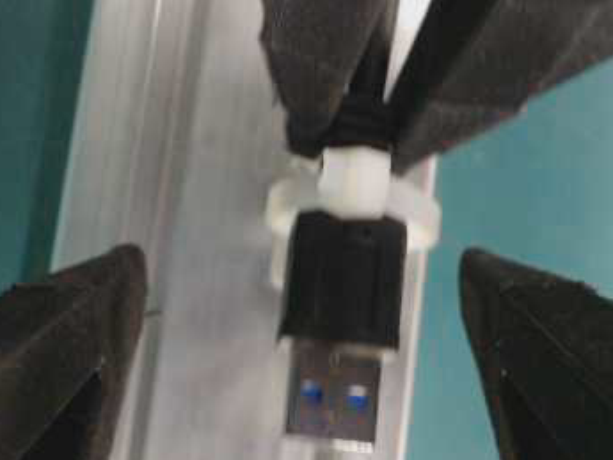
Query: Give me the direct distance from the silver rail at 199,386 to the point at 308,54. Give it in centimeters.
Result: The real-world distance between the silver rail at 199,386 and the point at 308,54 is approximately 6 centimeters.
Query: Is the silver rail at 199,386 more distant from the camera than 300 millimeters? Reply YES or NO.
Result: NO
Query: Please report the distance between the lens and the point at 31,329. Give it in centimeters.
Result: From where the picture was taken, the point at 31,329 is about 11 centimeters away.
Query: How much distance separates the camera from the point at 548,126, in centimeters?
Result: The point at 548,126 is at a depth of 21 centimeters.
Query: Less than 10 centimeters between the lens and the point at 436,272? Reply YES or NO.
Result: NO
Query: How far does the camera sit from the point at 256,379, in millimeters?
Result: The estimated depth of the point at 256,379 from the camera is 177 millimeters.
